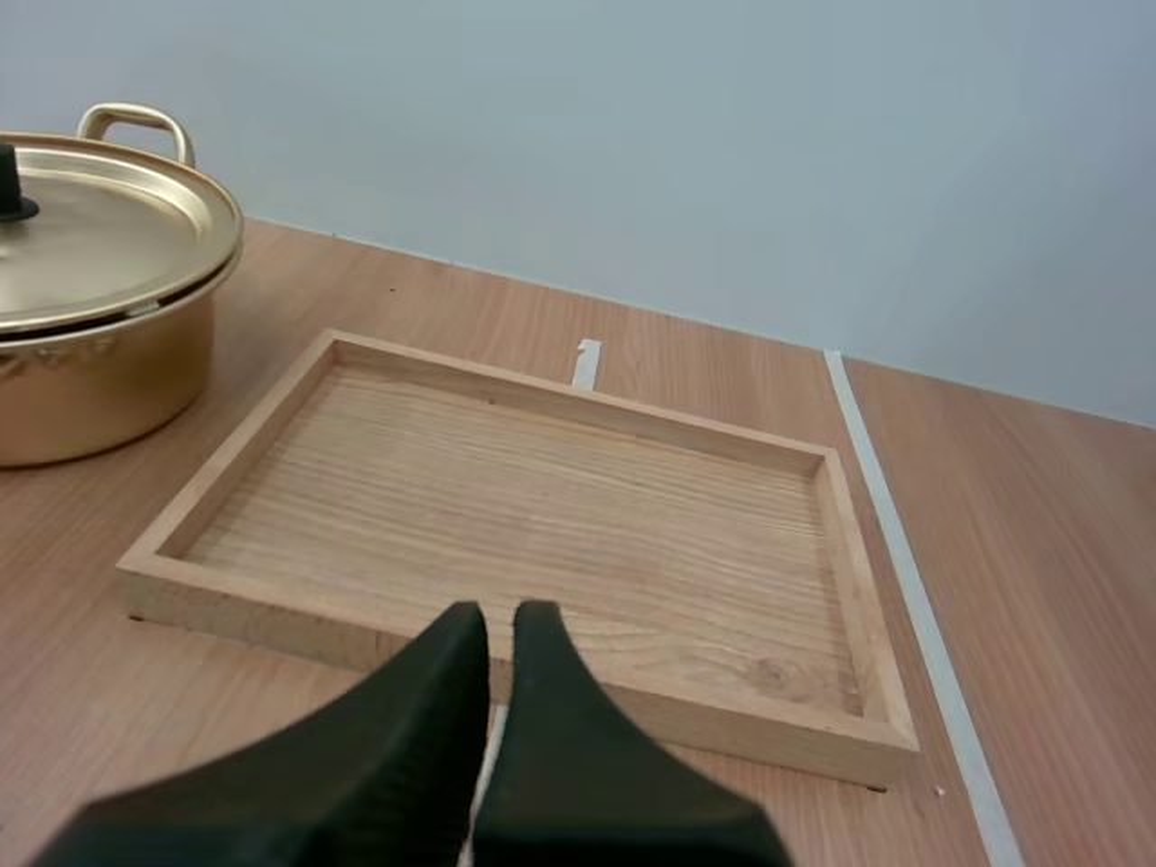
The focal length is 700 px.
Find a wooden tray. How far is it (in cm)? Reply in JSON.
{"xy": [183, 575], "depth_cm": 22.1}
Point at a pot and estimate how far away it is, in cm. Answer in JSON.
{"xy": [91, 307], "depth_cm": 23.7}
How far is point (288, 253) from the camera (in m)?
0.444
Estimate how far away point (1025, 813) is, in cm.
23.6
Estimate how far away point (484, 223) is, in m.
0.458
